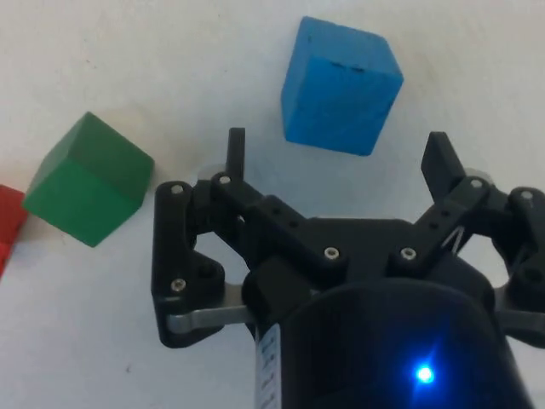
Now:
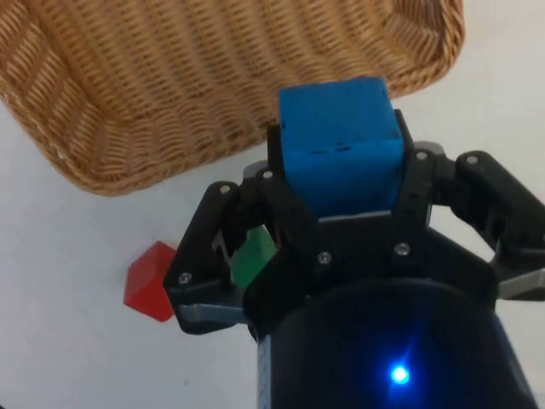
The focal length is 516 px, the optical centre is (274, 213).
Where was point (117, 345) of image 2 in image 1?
[8, 331]
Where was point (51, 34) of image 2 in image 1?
out of view
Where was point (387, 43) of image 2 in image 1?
out of view
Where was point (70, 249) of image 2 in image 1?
out of view
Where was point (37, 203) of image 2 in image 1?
out of view
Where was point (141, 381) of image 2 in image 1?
[69, 374]
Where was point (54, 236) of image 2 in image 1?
out of view
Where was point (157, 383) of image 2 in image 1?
[91, 374]
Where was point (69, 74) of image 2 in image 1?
out of view
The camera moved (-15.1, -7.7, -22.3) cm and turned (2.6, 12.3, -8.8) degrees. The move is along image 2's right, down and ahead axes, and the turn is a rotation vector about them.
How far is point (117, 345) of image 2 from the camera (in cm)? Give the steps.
In image 1: (8, 331)
Lens distortion: small
Without the rotation = (8, 331) rotated by (-2.6, -12.3, 8.8) degrees = (-177, 318)
Shift in x = -177 - 117 = -294 px
Pixels from centre = -177 - 274 = -451 px
Depth = (focal length * move right - pixels from centre * move ahead) / shift = (516 * (-15.1) - (-451) * (-22.3)) / (-294) = (-7791.6 - 10057.3) / (-294) = -17848.9 / (-294) = 60.7 cm
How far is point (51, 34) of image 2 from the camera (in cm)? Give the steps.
In image 1: out of view, so can't triangulate
Estimated depth ~ 36.4 cm
